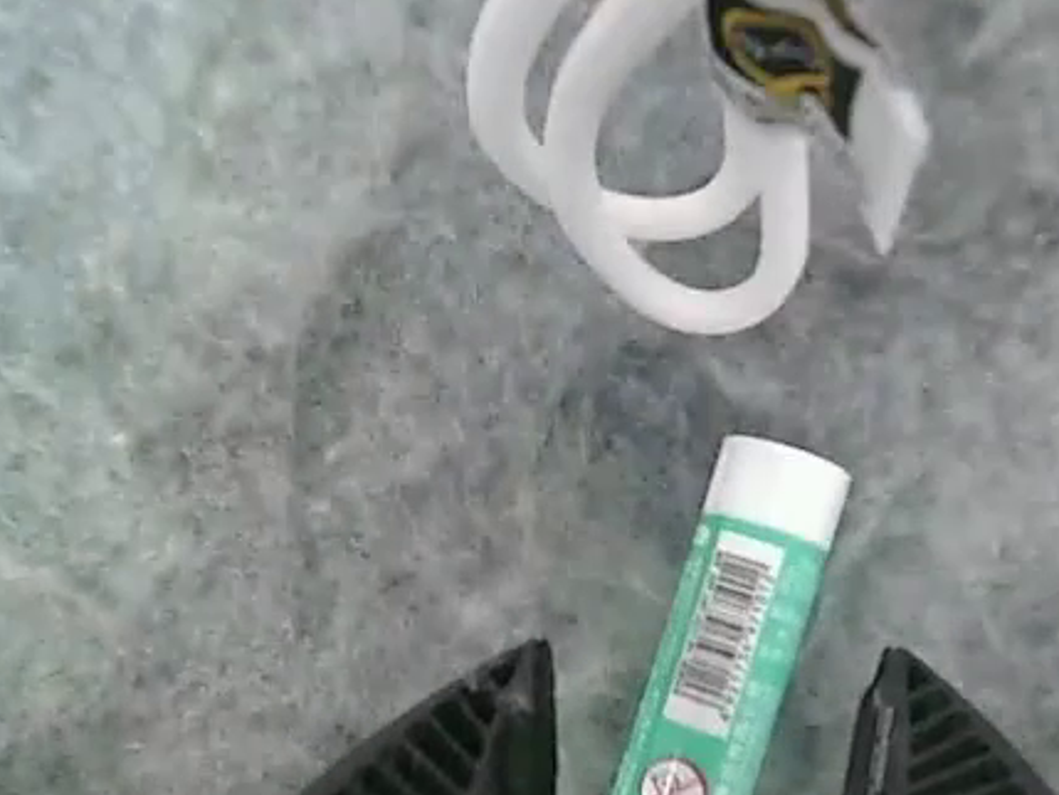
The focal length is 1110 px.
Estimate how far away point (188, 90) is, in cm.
17.5
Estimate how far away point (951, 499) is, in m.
0.175
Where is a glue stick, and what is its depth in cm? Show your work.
Pixel: (707, 625)
Edge pixels: (640, 706), (767, 745)
Apparent span = sqrt((767 - 640)^2 + (745 - 706)^2) = 133 px
True span ≈ 1.9 cm
Distance from the camera = focal length * true span / apparent span = 1110 * 1.9 / 133 = 15.9 cm
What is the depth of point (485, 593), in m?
0.169
